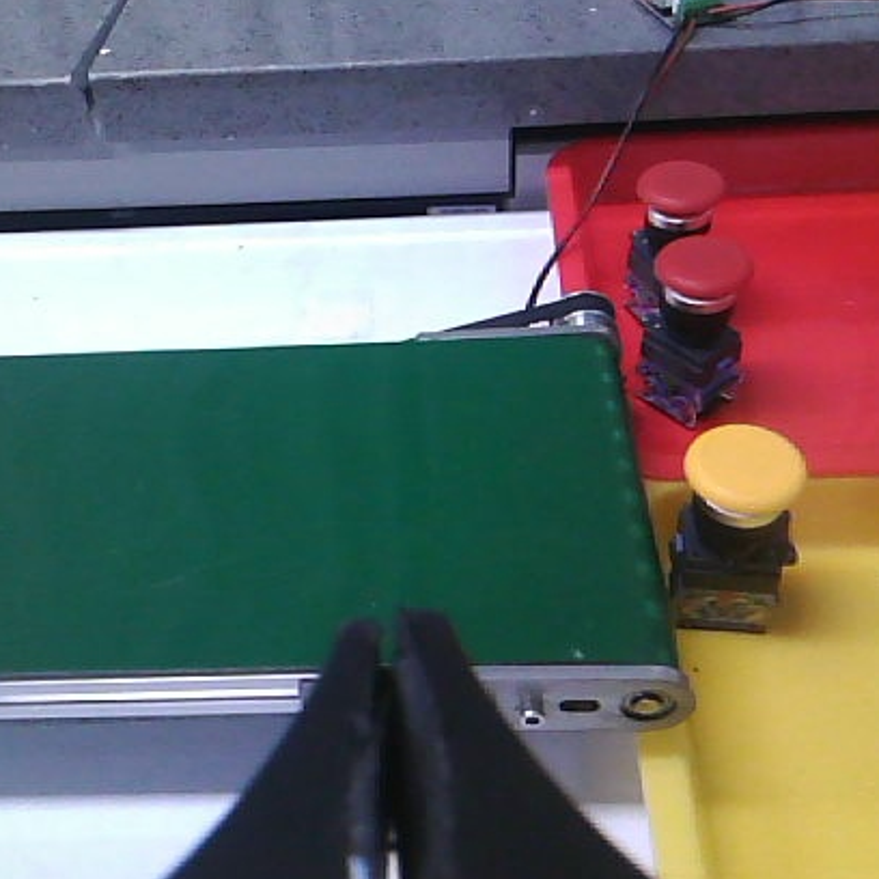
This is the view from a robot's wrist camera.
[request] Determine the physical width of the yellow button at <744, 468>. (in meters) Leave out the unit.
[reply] 0.037
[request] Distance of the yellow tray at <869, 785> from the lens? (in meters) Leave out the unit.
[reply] 0.340
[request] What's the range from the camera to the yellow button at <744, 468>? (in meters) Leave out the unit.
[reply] 0.341
